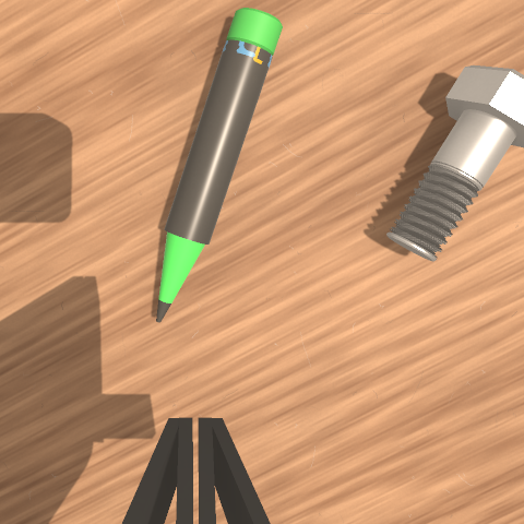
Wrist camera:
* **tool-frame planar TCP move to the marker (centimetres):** right: 0.8; up: 0.2
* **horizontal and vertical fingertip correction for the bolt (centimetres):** right: 9.2; up: 0.3
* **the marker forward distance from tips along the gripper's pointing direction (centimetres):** 13.4
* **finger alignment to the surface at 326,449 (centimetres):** right: 5.5; down: 11.5
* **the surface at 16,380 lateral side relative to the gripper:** left
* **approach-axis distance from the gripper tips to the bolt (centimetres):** 12.5
